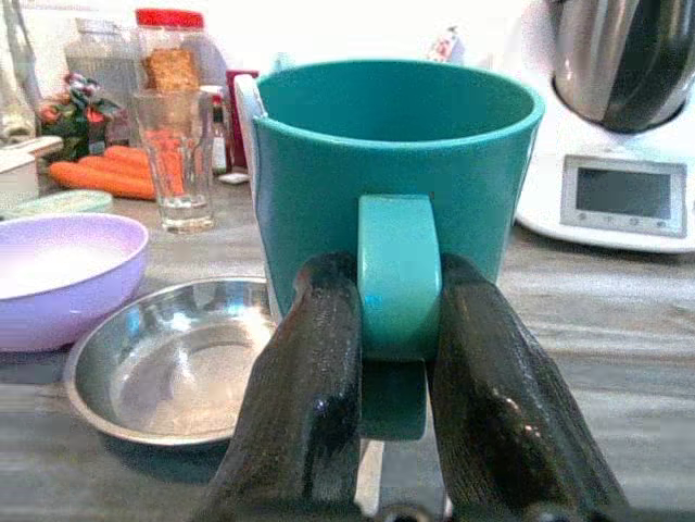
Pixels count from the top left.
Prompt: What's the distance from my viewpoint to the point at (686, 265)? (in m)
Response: 0.455 m

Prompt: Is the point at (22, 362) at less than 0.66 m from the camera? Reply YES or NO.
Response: YES

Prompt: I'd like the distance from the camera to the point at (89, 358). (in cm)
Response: 25.3 cm

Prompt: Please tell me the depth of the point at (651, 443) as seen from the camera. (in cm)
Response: 23.7 cm

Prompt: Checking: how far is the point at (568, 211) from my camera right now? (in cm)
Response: 47.0 cm

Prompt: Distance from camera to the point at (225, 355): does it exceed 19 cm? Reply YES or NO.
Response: YES

